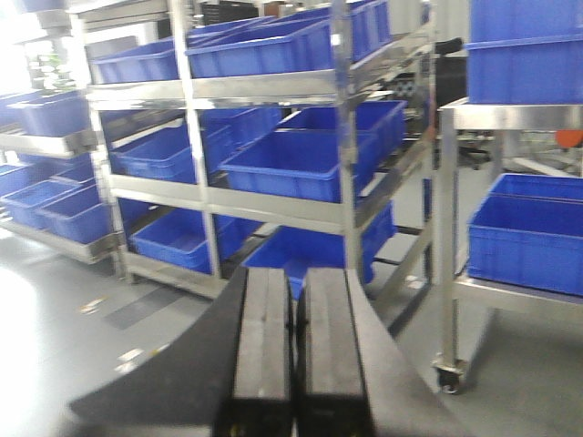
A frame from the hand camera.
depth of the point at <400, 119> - 181.2 cm
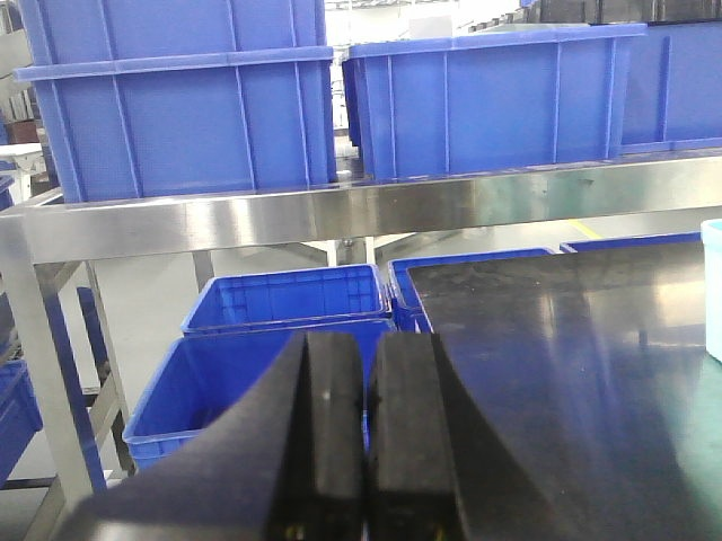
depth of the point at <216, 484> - 6.4 cm
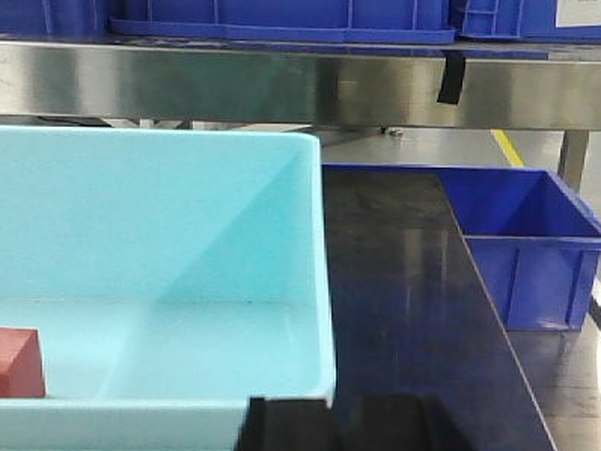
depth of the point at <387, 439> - 9.8 cm
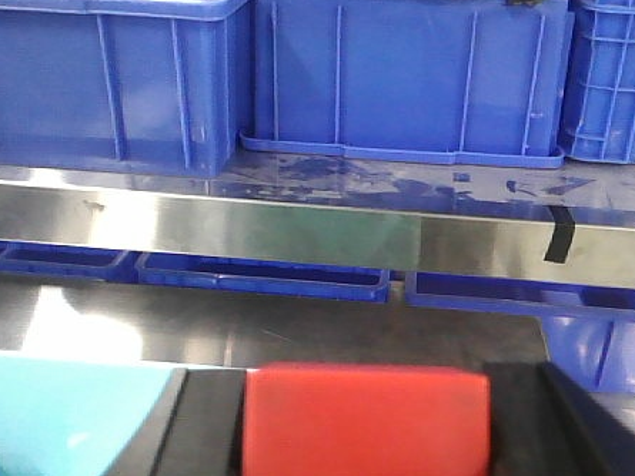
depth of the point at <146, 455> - 9.3 cm
